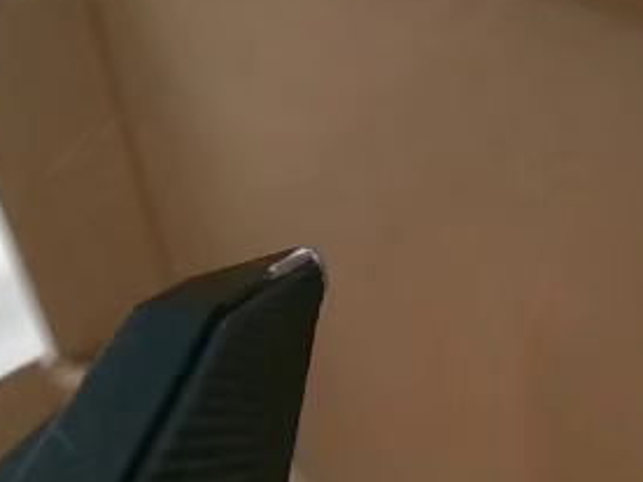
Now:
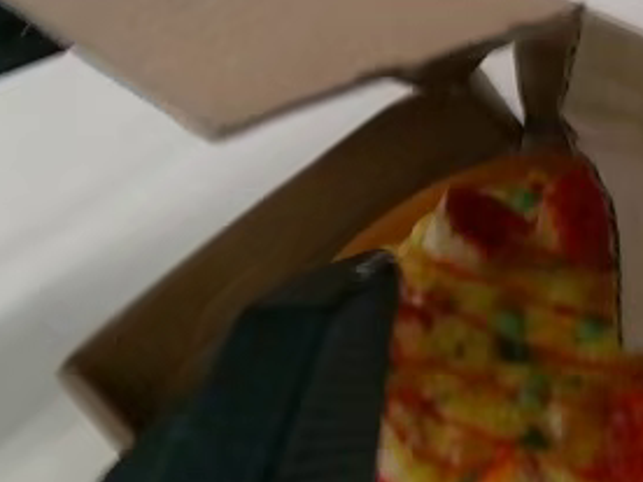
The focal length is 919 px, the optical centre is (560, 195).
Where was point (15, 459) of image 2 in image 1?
out of view
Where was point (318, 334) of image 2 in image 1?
on the gripper
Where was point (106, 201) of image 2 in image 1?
out of view
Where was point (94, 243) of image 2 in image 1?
out of view
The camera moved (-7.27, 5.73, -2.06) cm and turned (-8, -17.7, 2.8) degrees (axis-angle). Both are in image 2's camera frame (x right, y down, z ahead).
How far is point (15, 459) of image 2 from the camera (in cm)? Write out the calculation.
In image 1: out of view, so can't triangulate
Depth by eye: about 28.9 cm
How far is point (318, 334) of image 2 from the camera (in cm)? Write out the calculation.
In image 1: it moves with the camera, so can't triangulate
Depth by eye: about 7.5 cm
